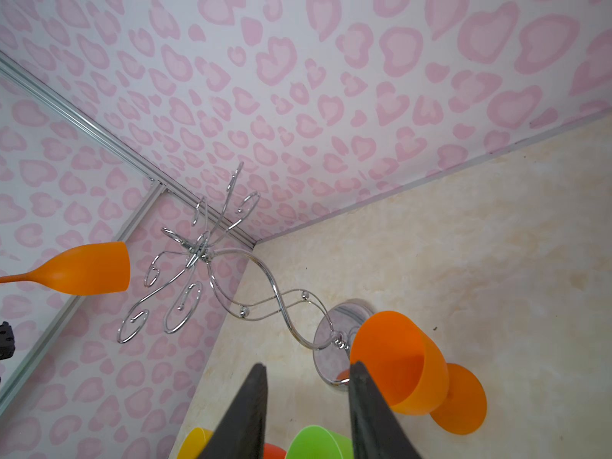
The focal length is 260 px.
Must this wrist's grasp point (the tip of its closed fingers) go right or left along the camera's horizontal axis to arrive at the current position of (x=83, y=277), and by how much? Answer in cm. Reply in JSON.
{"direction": "left", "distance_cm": 34.0}

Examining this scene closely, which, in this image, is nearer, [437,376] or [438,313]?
[437,376]

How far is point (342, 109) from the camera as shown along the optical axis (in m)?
0.536

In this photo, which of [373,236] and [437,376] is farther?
[373,236]

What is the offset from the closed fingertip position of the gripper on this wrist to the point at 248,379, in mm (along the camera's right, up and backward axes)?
(-17, 6, 12)

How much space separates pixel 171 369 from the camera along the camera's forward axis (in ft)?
2.665

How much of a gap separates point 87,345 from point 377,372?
80.3 cm

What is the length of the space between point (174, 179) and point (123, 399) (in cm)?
64.2

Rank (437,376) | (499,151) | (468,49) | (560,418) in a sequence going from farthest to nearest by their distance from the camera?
1. (499,151)
2. (468,49)
3. (560,418)
4. (437,376)

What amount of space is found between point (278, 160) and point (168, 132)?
33.2 cm

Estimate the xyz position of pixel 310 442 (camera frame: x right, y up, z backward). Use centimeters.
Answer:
(0.4, -21.2, -27.1)

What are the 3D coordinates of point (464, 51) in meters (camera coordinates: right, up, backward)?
(0.248, 0.261, -0.404)

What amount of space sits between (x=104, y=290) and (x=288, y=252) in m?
0.489

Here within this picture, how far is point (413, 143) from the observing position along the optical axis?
0.545 meters

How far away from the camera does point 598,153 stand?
1.202 feet

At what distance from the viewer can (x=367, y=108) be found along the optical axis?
51.9 cm

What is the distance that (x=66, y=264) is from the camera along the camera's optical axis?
1.254ft

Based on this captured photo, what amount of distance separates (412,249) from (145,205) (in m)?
0.810

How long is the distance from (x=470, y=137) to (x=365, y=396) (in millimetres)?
567

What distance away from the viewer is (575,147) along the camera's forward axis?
1.290 ft

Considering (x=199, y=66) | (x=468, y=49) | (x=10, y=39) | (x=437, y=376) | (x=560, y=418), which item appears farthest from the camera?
(x=10, y=39)

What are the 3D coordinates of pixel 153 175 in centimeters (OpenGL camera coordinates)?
(-51.6, 17.1, -86.6)

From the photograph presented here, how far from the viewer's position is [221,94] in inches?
23.50

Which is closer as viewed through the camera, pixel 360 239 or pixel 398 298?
pixel 398 298

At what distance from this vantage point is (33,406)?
60.5 centimetres

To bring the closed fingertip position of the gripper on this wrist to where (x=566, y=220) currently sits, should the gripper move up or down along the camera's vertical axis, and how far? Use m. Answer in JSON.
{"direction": "up", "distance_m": 0.063}

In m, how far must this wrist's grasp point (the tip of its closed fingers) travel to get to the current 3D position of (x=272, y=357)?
0.575
